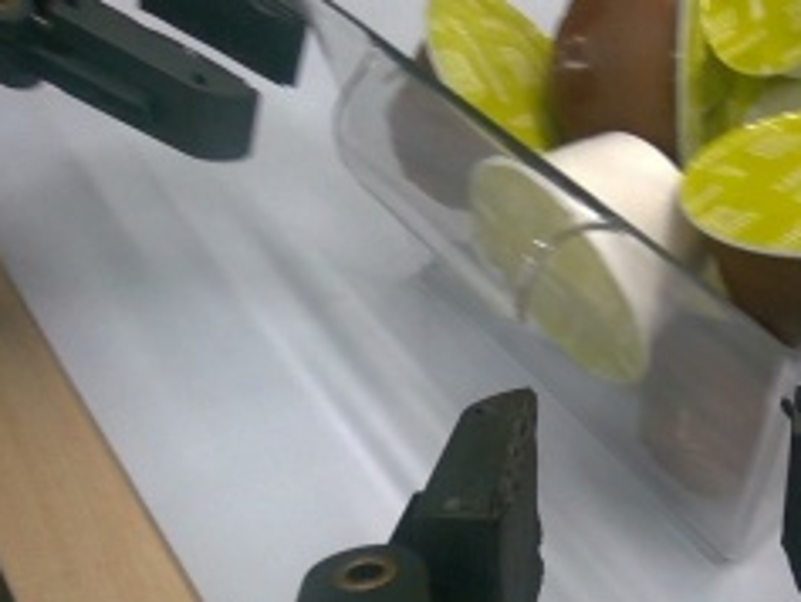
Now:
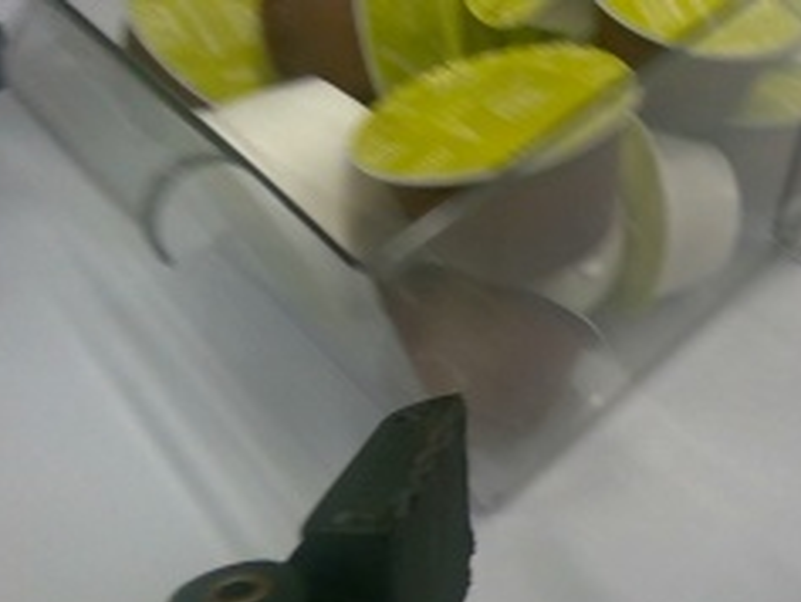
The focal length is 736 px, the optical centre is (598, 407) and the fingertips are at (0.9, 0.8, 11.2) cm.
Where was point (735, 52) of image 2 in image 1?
out of view
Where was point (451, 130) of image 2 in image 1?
out of view
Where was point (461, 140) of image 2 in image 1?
out of view
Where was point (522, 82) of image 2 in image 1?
out of view
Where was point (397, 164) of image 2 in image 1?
[756, 234]
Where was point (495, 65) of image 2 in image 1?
out of view
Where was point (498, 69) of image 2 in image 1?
out of view
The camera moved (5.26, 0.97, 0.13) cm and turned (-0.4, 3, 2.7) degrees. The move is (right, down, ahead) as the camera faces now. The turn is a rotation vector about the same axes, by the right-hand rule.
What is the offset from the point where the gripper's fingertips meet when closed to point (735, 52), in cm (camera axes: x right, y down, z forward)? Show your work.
Same point in image 1: out of view, so can't triangulate
Depth by eye ≈ 15.7 cm
Right of the camera = (x − centre x) × depth ÷ focal length = (735 − 598) × 15.7 ÷ 736 = 2.9 cm
Down from the camera = (y − centre y) × depth ÷ focal length = (52 − 407) × 15.7 ÷ 736 = -7.6 cm
Offset = (right, down, depth) − fingertips = (2.9, -7.6, 15.7) − (0.9, 0.8, 11.2) = (2.0, -8.4, 4.5) cm
Between the fingers? no
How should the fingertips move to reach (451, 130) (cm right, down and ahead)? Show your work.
Same point in image 1: out of view, so can't triangulate
Depth by eye ≈ 12.7 cm
Right of the camera = (x − centre x) × depth ÷ focal length = (451 − 598) × 12.7 ÷ 736 = -2.5 cm
Down from the camera = (y − centre y) × depth ÷ focal length = (130 − 407) × 12.7 ÷ 736 = -4.8 cm
Offset = (right, down, depth) − fingertips = (-2.5, -4.8, 12.7) − (0.9, 0.8, 11.2) = (-3.4, -5.6, 1.5) cm
Between the fingers? no
